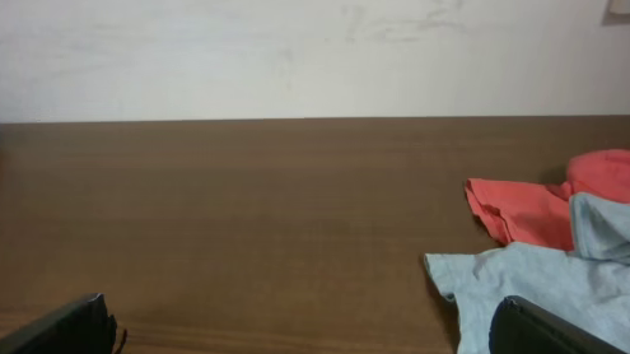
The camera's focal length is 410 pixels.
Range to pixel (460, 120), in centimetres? It's 59.9 cm away.
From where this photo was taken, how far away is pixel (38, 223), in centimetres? Close to 41.8 cm.
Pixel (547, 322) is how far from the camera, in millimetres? Roughly 79 mm.
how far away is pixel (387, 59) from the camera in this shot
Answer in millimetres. I'd estimate 569 mm.
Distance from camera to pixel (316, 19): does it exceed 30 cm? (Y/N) Y
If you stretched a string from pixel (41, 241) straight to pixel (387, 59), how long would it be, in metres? About 0.465 m apart.
